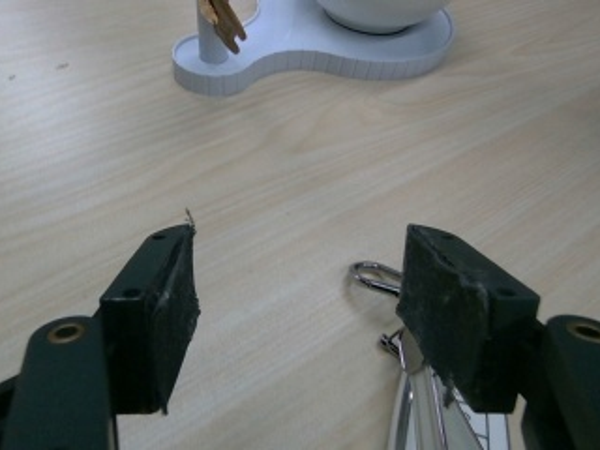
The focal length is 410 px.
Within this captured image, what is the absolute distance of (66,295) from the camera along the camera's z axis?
0.169m

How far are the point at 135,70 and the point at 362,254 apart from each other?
0.203 metres

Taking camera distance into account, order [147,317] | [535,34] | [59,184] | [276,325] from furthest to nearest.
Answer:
[535,34] > [59,184] > [276,325] > [147,317]

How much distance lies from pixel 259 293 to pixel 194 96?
0.152 m

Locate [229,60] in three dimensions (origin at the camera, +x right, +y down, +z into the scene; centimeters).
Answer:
(-4.9, -11.3, 27.6)

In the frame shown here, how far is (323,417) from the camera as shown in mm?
158

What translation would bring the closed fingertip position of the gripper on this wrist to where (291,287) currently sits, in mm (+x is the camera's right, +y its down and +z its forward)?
(-4, 22, 77)

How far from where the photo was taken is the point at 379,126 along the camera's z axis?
0.276 m

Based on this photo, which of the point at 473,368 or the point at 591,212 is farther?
the point at 591,212

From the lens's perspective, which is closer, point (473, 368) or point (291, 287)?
point (473, 368)

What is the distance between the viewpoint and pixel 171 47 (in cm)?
30.1

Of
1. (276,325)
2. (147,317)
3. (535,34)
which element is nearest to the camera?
(147,317)

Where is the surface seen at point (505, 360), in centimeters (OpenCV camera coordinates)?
(3.6, 2.4, 7.5)

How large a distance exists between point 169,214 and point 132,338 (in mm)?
145

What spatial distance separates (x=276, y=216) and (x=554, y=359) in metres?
0.161

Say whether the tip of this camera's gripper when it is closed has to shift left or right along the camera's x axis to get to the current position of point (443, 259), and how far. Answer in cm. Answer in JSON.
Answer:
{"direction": "right", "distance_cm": 3.0}

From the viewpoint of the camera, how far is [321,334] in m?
0.179

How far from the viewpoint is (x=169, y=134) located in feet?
0.793

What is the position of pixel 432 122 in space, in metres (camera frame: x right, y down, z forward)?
(0.090, -0.070, 0.288)

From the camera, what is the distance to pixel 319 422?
0.514 ft

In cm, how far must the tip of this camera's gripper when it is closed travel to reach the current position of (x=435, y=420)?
6.1

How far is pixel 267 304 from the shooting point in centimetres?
18.3

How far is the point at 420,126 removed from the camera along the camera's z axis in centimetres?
28.3

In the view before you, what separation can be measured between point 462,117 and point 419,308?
23.9 cm

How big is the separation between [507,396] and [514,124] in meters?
0.272

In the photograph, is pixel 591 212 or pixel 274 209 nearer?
pixel 274 209

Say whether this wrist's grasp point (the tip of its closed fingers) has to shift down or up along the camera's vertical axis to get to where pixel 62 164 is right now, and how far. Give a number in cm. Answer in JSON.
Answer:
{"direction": "up", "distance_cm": 4.1}
